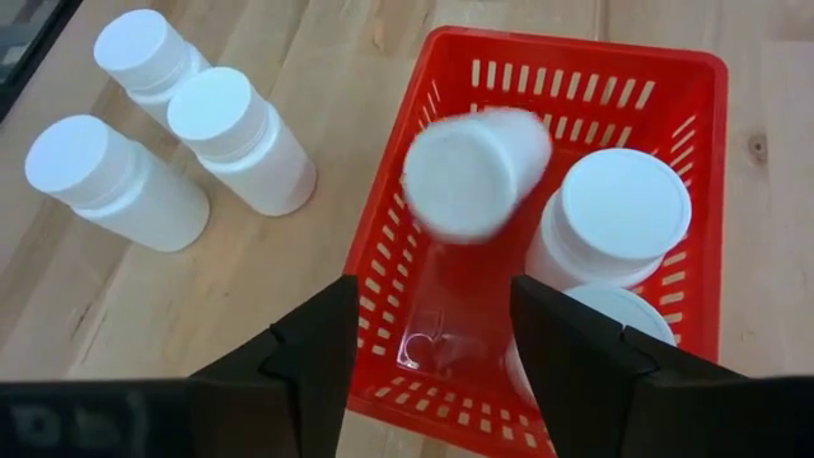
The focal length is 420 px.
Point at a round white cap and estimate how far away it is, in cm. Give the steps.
Location: (80, 160)
Edges: (62, 200), (102, 120)
Span in the image = sqrt((102 - 62)^2 + (200 - 120)^2) = 89 px
Physical span: about 3.5 cm
Depth = focal length * physical span / span in the image = 420 * 3.5 / 89 = 16.5 cm
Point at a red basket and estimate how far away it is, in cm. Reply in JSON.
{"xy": [614, 94], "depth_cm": 17.6}
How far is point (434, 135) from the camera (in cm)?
13.8
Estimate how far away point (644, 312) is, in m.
0.11
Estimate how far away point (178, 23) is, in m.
0.29
